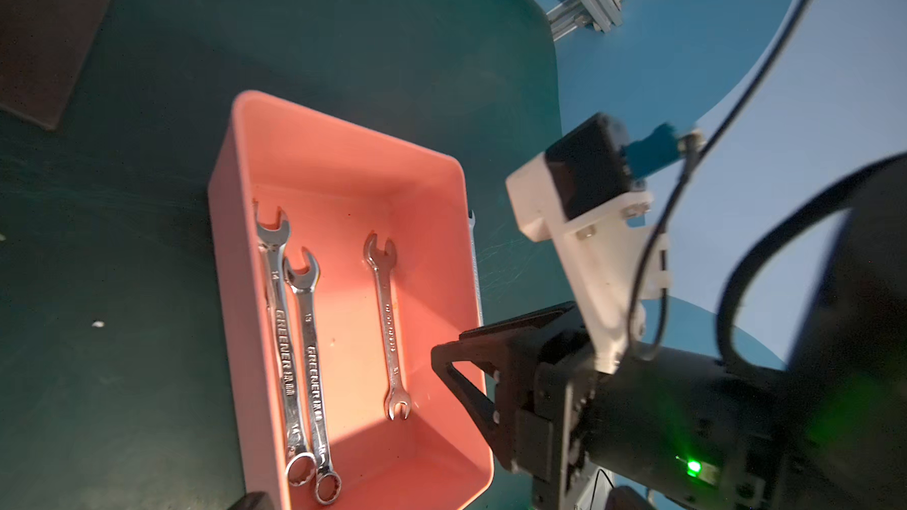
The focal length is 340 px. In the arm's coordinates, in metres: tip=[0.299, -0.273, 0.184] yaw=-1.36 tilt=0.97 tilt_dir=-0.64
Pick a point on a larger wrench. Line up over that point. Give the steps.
Larger wrench: at (273, 239)
Spot straight below the gripper: (243, 398)
Offset right in the picture ≈ 0.012 m
Offset up in the picture ≈ 0.094 m
Picture right, in the arm's axes = (cos(yaw), sin(yaw)) = (cos(-1.36), sin(-1.36)) = (0.209, -0.978)
Picture up, in the arm's axes = (-sin(yaw), cos(yaw)) = (0.978, 0.209)
Move = offset right × picture right + offset up × picture up = 0.012 × (0.209, -0.978) + 0.094 × (0.978, 0.209) = (0.094, 0.008) m
Goal = tip + move = (0.299, -0.273) + (0.094, 0.008) = (0.393, -0.265) m
Distance to move = √(0.094² + 0.008²) = 0.094 m
Lined up to begin with (within 0.02 m)? 0.094 ≥ 0.02, so no
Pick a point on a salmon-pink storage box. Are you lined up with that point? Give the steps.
Salmon-pink storage box: at (351, 181)
Spot straight below the gripper: (243, 398)
Offset right in the picture ≈ 0.057 m
Offset up in the picture ≈ 0.139 m
Picture right, in the arm's axes = (cos(yaw), sin(yaw)) = (cos(-1.36), sin(-1.36)) = (0.209, -0.978)
Picture up, in the arm's axes = (-sin(yaw), cos(yaw)) = (0.978, 0.209)
Move = offset right × picture right + offset up × picture up = 0.057 × (0.209, -0.978) + 0.139 × (0.978, 0.209) = (0.148, -0.027) m
Goal = tip + move = (0.299, -0.273) + (0.148, -0.027) = (0.447, -0.300) m
Distance to move = √(0.148² + (-0.027)²) = 0.150 m
Lined up (within 0.02 m)? 0.150 ≥ 0.02, so no
